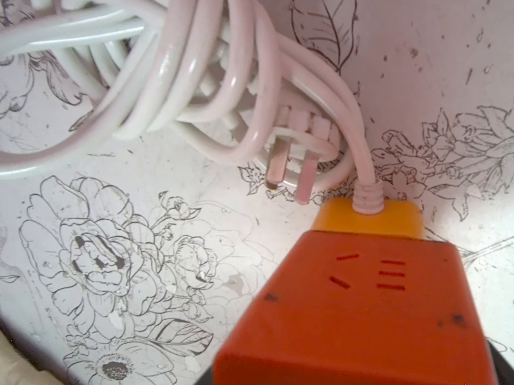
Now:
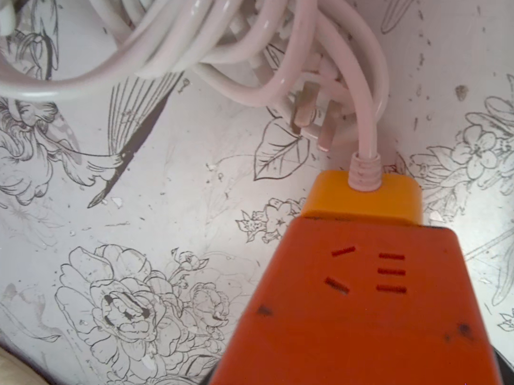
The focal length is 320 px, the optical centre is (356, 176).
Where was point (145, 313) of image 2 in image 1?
[119, 263]
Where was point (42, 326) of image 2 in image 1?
[1, 262]
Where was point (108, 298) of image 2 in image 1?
[79, 240]
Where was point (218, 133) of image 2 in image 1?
hidden
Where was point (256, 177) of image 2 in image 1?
hidden
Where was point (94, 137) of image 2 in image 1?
hidden
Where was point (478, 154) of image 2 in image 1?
out of view
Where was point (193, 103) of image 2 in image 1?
hidden
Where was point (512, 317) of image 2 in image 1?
out of view
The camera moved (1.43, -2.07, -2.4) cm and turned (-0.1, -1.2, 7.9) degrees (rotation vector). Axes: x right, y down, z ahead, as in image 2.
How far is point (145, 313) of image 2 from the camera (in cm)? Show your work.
In image 1: (119, 263)
Lens distortion: small, but non-square pixels can throw off triangulation
Depth ≈ 22.2 cm
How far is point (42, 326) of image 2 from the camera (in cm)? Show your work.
In image 1: (1, 262)
Lens distortion: small, but non-square pixels can throw off triangulation
Depth ≈ 24.7 cm
